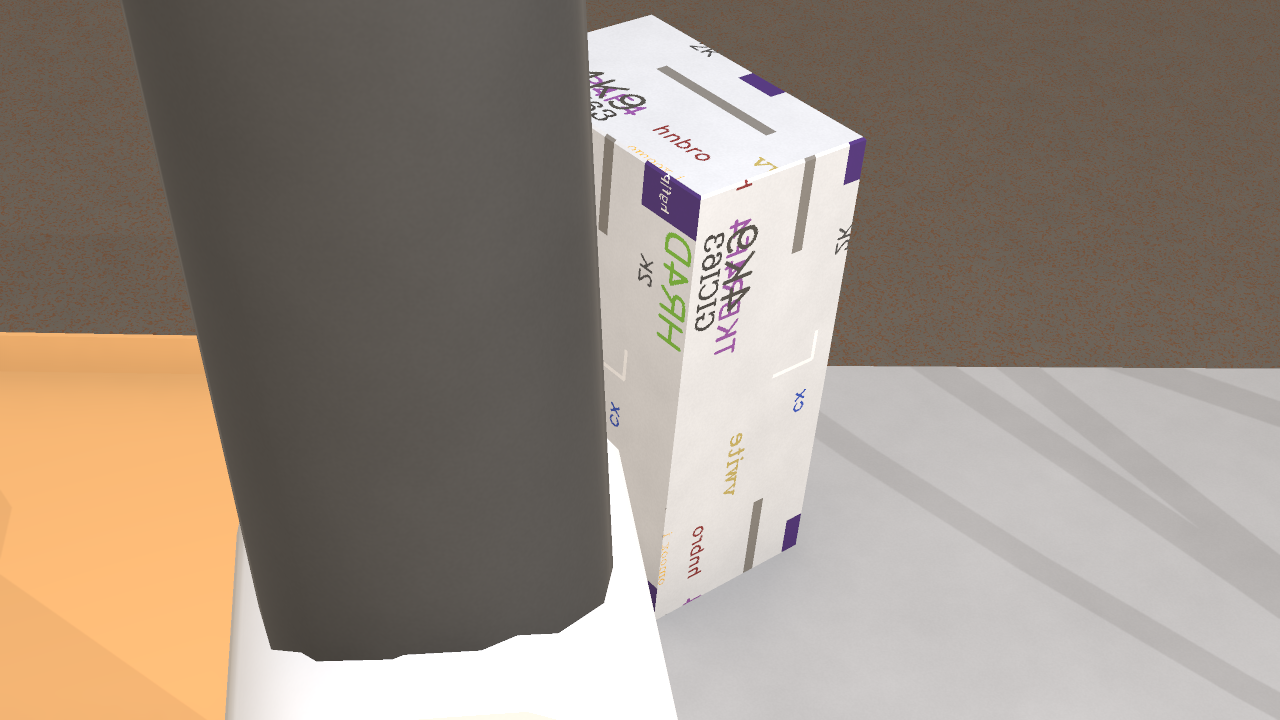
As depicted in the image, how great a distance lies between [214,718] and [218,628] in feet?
0.127

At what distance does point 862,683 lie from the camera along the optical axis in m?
0.550

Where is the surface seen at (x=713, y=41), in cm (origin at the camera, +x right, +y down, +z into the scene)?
(12.8, -55.4, 289.2)

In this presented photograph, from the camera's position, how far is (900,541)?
23.98 inches

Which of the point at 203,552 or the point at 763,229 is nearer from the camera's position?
the point at 763,229

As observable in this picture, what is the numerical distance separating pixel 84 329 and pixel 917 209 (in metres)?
1.191

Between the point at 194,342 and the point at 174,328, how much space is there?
4.946ft

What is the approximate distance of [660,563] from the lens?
21.64 inches

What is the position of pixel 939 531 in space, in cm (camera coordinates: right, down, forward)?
(11.1, 6.3, 61.5)

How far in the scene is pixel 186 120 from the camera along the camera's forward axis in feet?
0.794

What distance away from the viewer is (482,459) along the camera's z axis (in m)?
0.276

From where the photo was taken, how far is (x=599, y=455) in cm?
30.7

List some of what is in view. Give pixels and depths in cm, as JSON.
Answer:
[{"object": "box", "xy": [712, 296], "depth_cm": 49.4}]

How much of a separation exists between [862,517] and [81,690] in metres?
0.279

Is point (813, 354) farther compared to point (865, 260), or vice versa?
point (865, 260)

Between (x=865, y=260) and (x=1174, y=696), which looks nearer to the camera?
(x=1174, y=696)

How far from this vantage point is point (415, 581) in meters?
0.287

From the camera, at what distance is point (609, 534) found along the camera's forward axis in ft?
1.083
